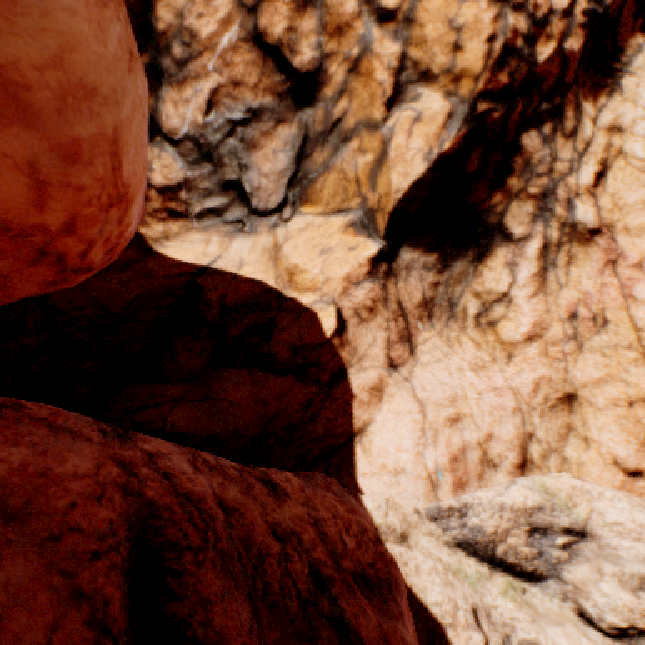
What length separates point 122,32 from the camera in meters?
5.18

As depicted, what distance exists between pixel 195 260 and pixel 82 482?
31.9ft

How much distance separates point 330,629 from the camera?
455 centimetres

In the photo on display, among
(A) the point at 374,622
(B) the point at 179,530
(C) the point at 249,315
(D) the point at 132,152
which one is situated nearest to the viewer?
(B) the point at 179,530

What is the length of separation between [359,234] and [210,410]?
6246 millimetres

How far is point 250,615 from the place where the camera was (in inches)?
169

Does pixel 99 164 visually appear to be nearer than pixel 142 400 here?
Yes

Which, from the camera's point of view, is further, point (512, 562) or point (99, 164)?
point (512, 562)

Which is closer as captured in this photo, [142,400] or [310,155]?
[142,400]

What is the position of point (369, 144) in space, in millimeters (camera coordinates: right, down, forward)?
(1114, -4287, 13659)

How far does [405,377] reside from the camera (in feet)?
39.7

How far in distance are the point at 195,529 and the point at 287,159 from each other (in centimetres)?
1235

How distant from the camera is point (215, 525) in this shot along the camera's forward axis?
468cm

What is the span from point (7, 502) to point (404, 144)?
39.2 feet

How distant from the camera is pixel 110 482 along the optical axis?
4.52 meters

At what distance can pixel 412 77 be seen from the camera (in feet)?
44.1

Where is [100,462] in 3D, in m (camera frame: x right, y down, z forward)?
(-2.07, 1.32, 4.78)

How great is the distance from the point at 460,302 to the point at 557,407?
359 centimetres

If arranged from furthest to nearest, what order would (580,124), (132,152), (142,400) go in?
(580,124), (142,400), (132,152)

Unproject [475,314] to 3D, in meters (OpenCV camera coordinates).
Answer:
(3.93, -0.14, 14.04)

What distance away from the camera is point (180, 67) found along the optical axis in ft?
50.7

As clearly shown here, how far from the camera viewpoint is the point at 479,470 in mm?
10936

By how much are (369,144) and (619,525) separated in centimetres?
988
